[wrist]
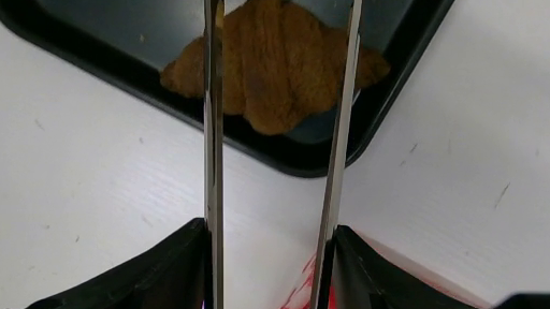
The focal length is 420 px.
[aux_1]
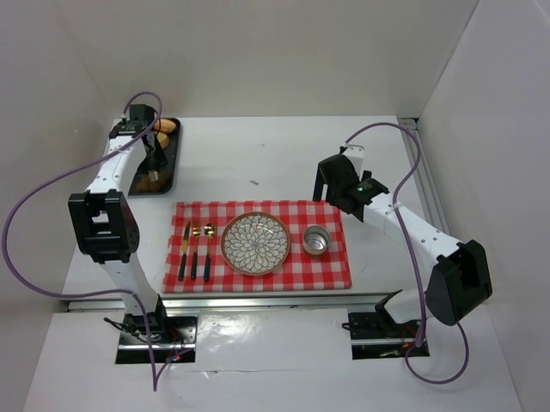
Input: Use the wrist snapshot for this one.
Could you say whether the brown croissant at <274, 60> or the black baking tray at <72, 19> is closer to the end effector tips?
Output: The brown croissant is nearest.
